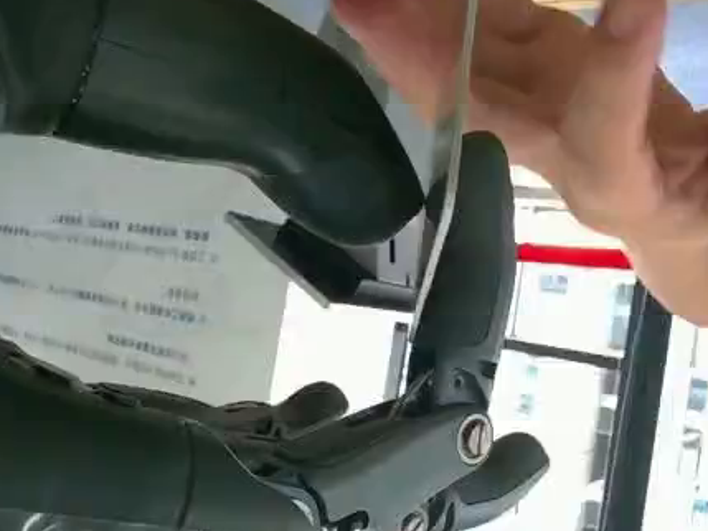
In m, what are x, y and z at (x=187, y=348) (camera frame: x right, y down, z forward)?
(-0.796, 0.405, 3.548)

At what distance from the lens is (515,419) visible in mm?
3718

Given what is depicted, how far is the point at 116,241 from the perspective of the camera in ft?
12.967

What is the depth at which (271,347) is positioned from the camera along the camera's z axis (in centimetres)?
328.3

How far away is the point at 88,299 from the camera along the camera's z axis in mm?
3992

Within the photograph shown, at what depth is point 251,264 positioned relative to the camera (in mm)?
3430

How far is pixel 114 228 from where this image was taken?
3.969 meters

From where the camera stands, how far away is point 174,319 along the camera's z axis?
3634 mm

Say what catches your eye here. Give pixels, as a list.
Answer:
- card [464, 79]

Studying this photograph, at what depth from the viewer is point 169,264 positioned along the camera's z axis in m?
3.717
